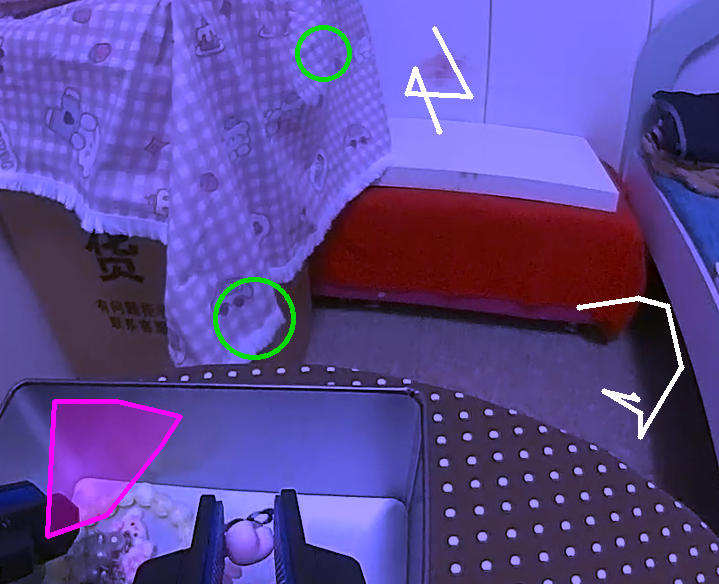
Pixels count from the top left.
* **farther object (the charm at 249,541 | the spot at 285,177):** The spot at 285,177.
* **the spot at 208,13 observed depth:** 60.6 cm.
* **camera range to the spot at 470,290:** 123.0 cm.
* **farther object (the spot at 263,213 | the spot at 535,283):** The spot at 535,283.
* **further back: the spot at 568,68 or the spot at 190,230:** The spot at 568,68.
